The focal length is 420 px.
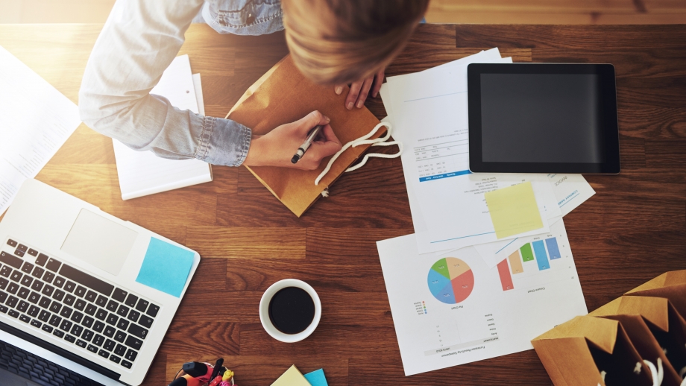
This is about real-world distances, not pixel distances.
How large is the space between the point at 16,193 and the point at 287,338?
24.4 inches

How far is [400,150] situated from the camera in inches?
33.6

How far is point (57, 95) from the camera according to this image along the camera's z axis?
0.87 m

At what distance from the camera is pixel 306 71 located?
58 centimetres

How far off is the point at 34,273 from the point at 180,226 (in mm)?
278

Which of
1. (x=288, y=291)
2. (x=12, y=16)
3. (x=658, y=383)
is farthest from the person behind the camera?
(x=12, y=16)

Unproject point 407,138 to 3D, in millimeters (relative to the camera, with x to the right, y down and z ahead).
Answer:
(133, -113, 862)

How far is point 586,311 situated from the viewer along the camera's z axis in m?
0.83

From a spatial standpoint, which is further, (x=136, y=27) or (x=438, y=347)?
(x=438, y=347)

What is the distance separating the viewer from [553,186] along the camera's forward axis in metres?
0.85

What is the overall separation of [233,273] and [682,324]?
78cm

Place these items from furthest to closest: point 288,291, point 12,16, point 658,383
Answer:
point 12,16 > point 288,291 > point 658,383

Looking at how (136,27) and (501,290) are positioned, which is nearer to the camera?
(136,27)

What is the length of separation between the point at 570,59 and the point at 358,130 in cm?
48

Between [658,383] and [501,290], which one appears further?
[501,290]

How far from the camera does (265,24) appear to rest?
85cm

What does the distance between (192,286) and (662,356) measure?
808mm

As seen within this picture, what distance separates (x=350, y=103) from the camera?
2.76 ft

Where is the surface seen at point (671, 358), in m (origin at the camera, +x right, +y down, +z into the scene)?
(0.52, 0.26, 0.67)

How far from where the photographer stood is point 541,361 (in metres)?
0.81

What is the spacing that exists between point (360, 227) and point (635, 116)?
2.03 ft

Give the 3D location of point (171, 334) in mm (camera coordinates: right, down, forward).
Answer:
(-335, 277, 814)

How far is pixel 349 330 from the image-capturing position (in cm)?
82
